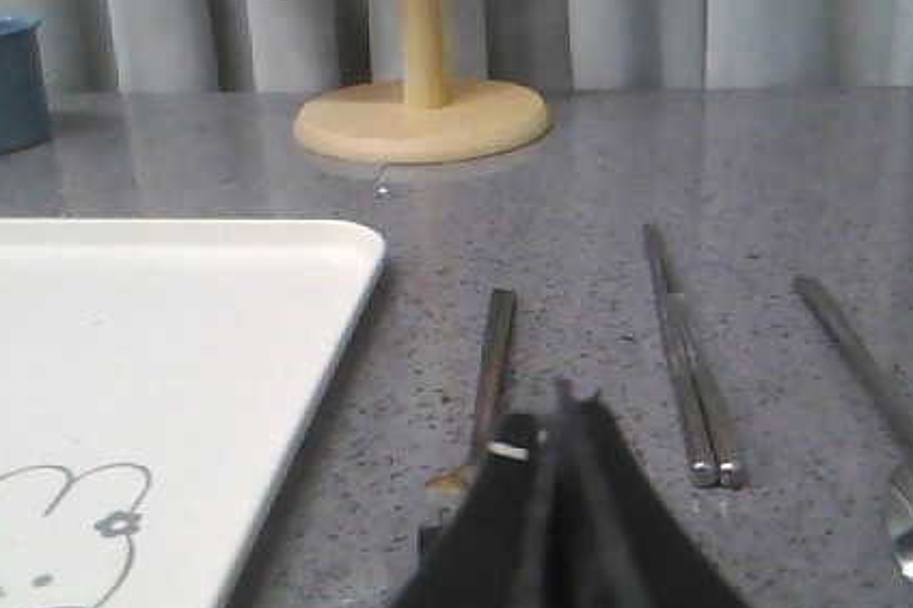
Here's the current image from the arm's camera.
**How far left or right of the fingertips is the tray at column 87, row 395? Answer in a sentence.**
The arm's lateral step to align the jaws with the tray is 0.148 m left.

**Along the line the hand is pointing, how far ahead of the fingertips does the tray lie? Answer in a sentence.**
Looking down the gripper's axis, the fingertips are behind the tray by 0.197 m.

